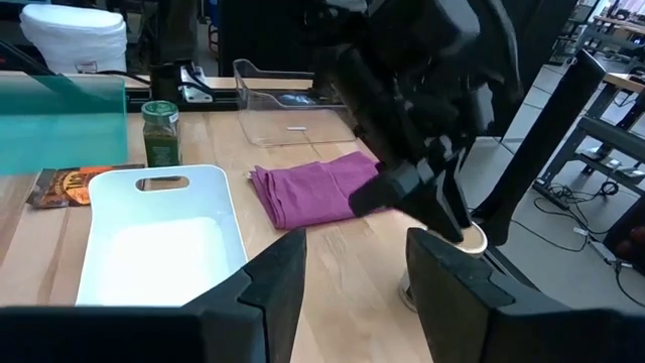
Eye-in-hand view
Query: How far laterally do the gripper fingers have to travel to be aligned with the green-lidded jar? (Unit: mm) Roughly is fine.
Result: Left by 226 mm.
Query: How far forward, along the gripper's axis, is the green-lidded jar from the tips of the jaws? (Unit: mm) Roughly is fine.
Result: 335 mm.
